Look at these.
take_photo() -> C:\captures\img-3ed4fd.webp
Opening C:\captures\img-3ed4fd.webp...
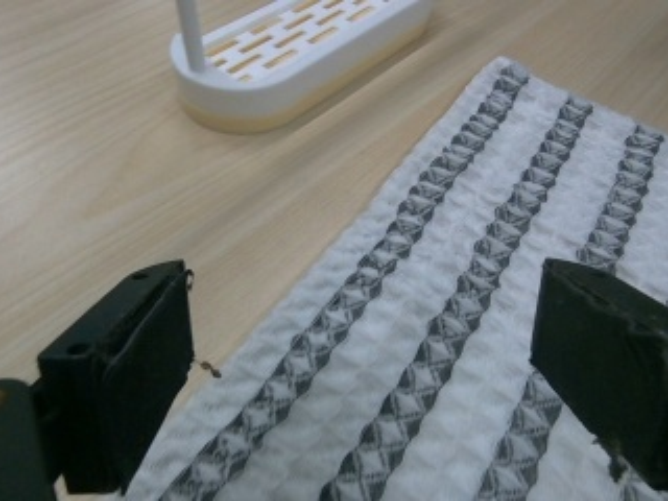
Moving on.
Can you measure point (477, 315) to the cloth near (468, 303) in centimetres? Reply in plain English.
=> The straight-line distance between point (477, 315) and the cloth near (468, 303) is 0.5 centimeters.
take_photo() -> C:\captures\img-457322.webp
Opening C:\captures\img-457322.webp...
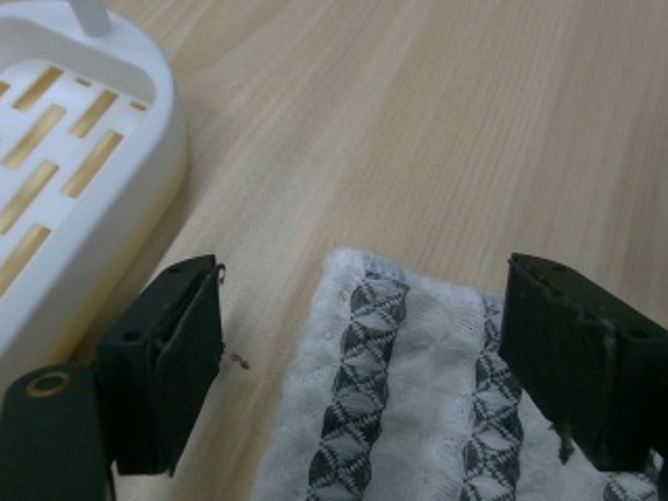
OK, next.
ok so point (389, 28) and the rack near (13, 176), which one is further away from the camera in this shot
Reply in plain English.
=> Of point (389, 28) and the rack near (13, 176), the one sitting further away is point (389, 28).
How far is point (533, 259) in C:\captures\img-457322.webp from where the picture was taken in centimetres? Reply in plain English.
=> The camera's distance to point (533, 259) in C:\captures\img-457322.webp comes out to 9.2 centimeters.
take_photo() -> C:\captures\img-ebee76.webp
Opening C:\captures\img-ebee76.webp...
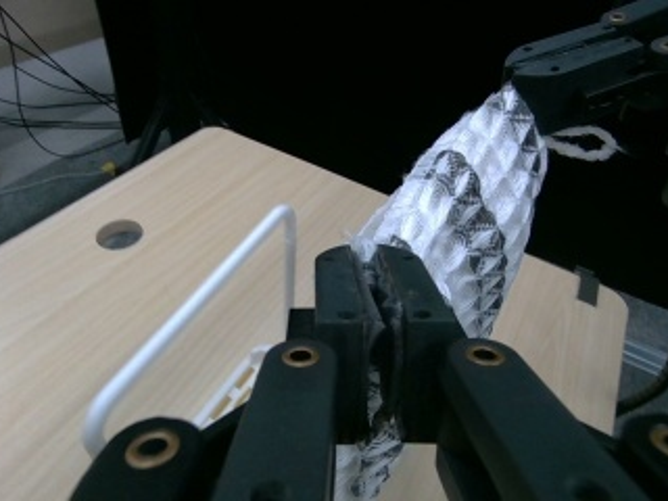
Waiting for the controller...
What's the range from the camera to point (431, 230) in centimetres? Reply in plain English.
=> The depth of point (431, 230) is 13.3 centimeters.
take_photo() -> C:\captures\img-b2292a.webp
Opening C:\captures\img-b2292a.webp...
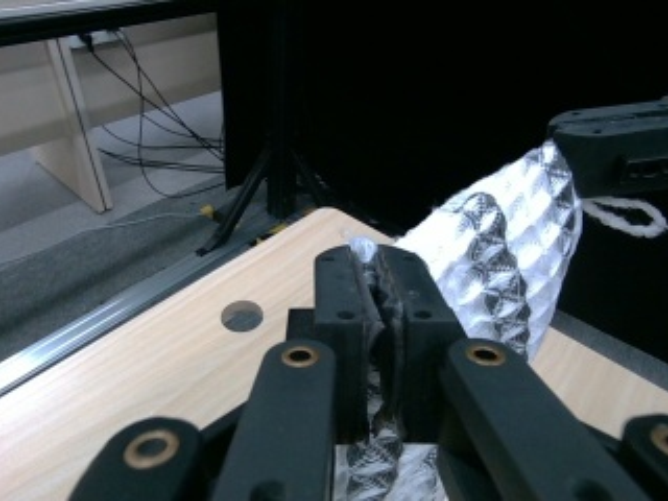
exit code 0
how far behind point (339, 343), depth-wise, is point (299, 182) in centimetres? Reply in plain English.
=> Compared with point (339, 343), point (299, 182) is farther from the lens by 159.1 centimeters.
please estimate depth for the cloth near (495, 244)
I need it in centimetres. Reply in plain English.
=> Looking through the camera, the cloth near (495, 244) is about 15.2 centimeters away.
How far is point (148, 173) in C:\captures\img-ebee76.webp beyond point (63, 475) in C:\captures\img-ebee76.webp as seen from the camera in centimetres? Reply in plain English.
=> Subtracting the depth of point (63, 475) in C:\captures\img-ebee76.webp from that of point (148, 173) in C:\captures\img-ebee76.webp gives 26.1 centimeters.
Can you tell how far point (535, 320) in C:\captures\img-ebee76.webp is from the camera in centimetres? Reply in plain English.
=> Point (535, 320) in C:\captures\img-ebee76.webp sits 47.2 centimeters from the camera.
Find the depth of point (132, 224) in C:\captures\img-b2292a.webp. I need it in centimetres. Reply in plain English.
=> Point (132, 224) in C:\captures\img-b2292a.webp appears at a camera distance of 160.1 centimeters.
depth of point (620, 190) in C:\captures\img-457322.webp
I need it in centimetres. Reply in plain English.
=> Measured from the camera, point (620, 190) in C:\captures\img-457322.webp is 14.8 centimeters away.
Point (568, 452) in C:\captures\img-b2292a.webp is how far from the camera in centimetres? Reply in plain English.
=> The depth of point (568, 452) in C:\captures\img-b2292a.webp is 4.8 centimeters.
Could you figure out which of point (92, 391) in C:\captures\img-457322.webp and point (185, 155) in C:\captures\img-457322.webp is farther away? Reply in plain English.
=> Between point (185, 155) in C:\captures\img-457322.webp and point (92, 391) in C:\captures\img-457322.webp, the one that lies farther from the camera is point (185, 155) in C:\captures\img-457322.webp.
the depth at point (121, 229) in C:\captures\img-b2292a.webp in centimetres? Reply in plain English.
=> The camera sees point (121, 229) in C:\captures\img-b2292a.webp at a depth of 158.4 centimeters.
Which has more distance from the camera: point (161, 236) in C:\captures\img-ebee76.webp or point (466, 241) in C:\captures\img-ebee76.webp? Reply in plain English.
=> Of point (466, 241) in C:\captures\img-ebee76.webp and point (161, 236) in C:\captures\img-ebee76.webp, the one farther from the camera is point (161, 236) in C:\captures\img-ebee76.webp.
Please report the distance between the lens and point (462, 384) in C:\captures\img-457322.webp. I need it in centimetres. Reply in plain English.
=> Relative to the camera, point (462, 384) in C:\captures\img-457322.webp sits at a depth of 11.6 centimeters.
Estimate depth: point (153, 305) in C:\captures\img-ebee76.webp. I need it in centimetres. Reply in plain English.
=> As far as I can tell, point (153, 305) in C:\captures\img-ebee76.webp is 43.3 centimeters from the camera.
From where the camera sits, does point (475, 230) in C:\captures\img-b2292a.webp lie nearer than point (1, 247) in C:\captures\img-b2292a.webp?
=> Yes
